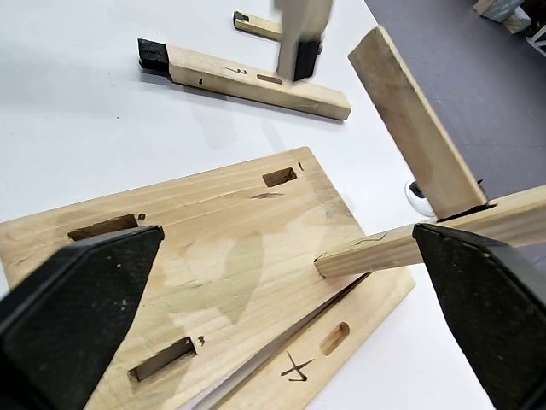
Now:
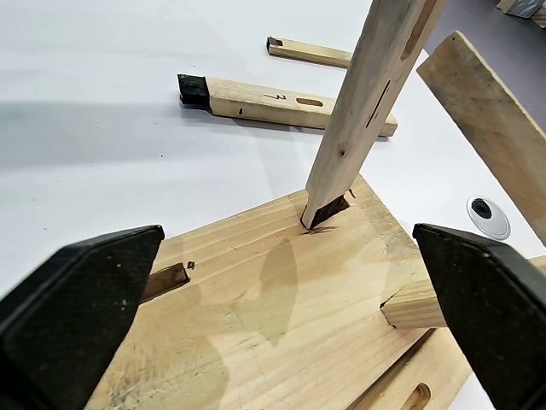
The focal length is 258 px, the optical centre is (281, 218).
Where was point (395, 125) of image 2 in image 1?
[348, 109]
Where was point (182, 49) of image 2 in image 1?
[145, 14]
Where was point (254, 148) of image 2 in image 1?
[213, 118]
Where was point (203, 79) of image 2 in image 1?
[164, 45]
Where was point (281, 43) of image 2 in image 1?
[247, 19]
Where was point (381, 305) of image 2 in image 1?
[315, 260]
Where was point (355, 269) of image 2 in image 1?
[295, 230]
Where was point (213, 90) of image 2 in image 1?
[173, 58]
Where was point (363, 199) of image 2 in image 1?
[310, 172]
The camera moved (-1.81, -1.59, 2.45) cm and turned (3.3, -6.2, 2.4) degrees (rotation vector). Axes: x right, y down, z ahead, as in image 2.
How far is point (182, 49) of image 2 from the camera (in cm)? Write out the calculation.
Same point in image 1: (145, 14)
Lens distortion: small
With the camera's turn undone = (145, 14) rotated by (-3.3, 6.2, -2.4) degrees = (176, 51)
Shift in x = 176 − 182 = -6 px, too small to triangulate
Estimated depth ≈ 29.7 cm
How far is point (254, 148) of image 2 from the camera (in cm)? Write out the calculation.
Same point in image 1: (213, 118)
Lens distortion: small
With the camera's turn undone = (213, 118) rotated by (-3.3, 6.2, -2.4) degrees = (240, 139)
Shift in x = 240 − 254 = -14 px
Pixels from centre = 240 − 281 = -41 px
Depth = (focal length × move right − pixels from centre × move ahead) ÷ shift = (258 × (-1.81) − (-41) × 2.45) ÷ (-14) = (-466.98 − (-100.45)) ÷ (-14) = -366.53 ÷ (-14) = 26.2 cm
